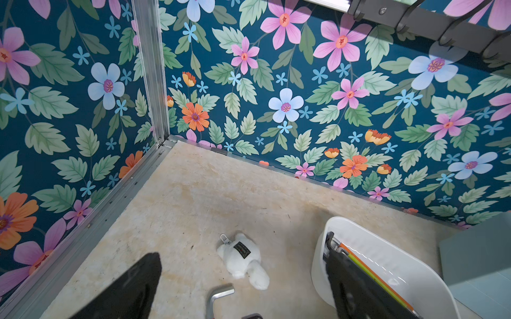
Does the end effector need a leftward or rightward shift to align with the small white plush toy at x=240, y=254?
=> left
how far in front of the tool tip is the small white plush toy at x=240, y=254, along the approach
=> 15.6 cm
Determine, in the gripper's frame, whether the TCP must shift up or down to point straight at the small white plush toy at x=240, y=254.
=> down
